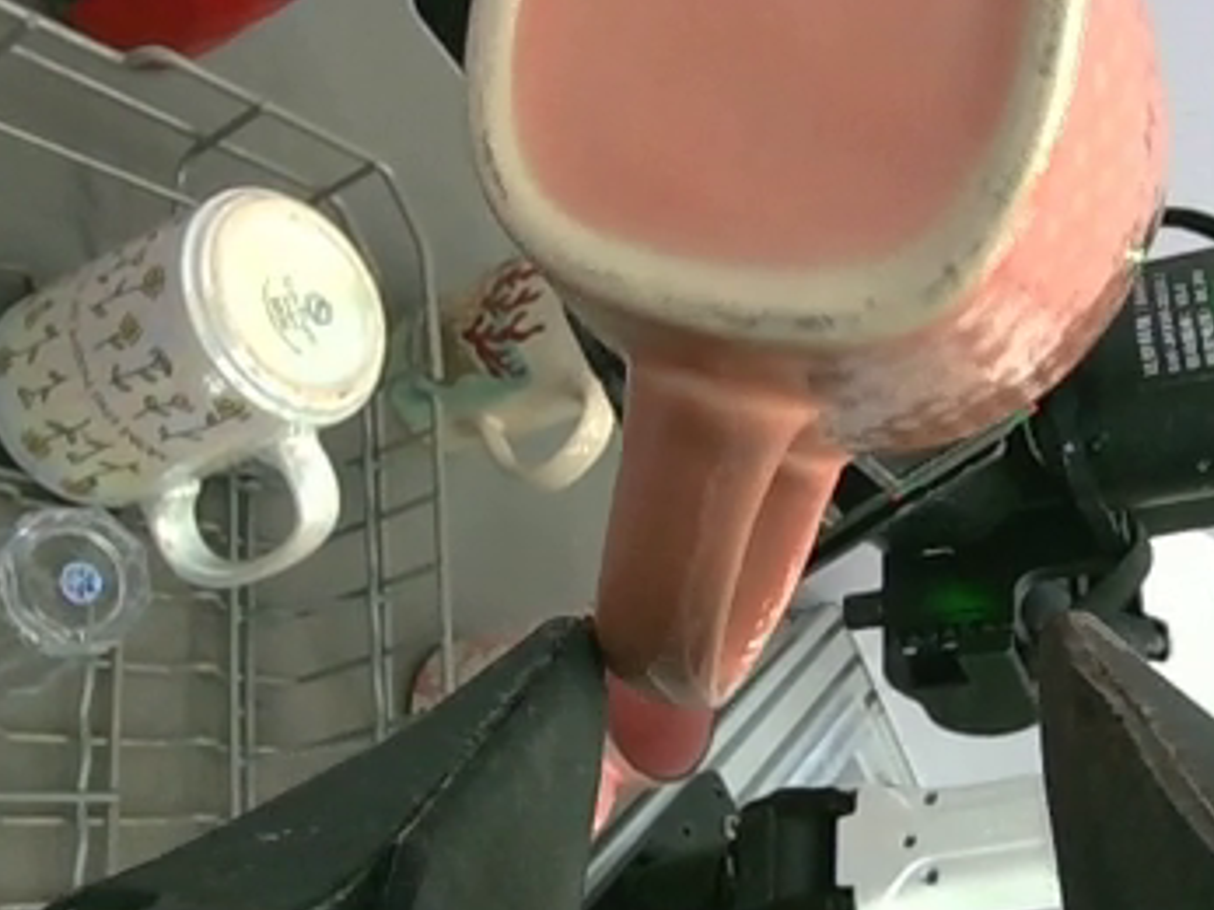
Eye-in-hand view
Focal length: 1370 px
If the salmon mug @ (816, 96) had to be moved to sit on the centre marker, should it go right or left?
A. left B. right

A. left

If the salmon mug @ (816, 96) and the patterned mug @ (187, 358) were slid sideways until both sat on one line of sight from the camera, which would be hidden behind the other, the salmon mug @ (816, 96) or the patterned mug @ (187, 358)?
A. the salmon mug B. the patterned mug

B. the patterned mug

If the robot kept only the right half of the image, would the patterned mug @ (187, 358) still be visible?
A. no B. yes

A. no

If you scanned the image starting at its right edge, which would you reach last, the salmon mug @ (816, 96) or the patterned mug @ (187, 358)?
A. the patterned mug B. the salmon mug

A. the patterned mug

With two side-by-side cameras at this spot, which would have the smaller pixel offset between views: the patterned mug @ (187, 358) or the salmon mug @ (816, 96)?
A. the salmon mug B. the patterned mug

B. the patterned mug

